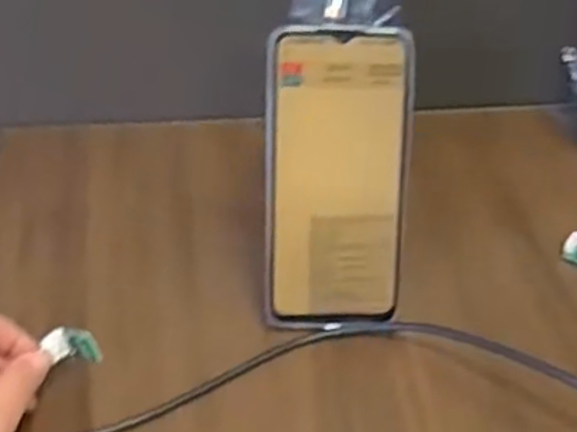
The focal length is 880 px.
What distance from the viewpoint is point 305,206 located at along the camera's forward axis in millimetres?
473

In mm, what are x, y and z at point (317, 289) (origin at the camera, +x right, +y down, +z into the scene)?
(16, 41, 483)

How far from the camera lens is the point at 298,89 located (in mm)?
457

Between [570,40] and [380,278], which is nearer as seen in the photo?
[380,278]

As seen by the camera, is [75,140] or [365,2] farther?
[75,140]

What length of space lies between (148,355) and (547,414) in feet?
0.709

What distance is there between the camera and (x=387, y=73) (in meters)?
0.460

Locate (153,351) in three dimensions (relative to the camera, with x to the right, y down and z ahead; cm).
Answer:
(-7.3, 7.4, 47.6)

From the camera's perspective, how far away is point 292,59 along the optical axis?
0.453 m

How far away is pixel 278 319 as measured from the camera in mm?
492

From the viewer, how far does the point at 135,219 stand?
1.833ft

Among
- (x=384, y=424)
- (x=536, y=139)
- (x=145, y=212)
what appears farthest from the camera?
(x=536, y=139)

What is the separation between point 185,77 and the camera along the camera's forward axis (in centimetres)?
74.9

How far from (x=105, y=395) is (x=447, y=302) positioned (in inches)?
7.87

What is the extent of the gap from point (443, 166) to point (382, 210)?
0.120 m

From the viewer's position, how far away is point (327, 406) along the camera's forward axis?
1.483ft

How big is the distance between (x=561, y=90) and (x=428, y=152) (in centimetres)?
14.2

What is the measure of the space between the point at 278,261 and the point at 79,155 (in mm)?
195

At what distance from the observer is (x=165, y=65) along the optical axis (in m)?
0.744

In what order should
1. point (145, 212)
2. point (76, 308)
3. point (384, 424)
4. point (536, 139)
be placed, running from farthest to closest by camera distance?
point (536, 139), point (145, 212), point (76, 308), point (384, 424)

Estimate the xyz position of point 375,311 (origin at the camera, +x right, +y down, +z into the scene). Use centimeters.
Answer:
(4.9, 5.4, 49.0)

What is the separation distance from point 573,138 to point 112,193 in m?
0.332
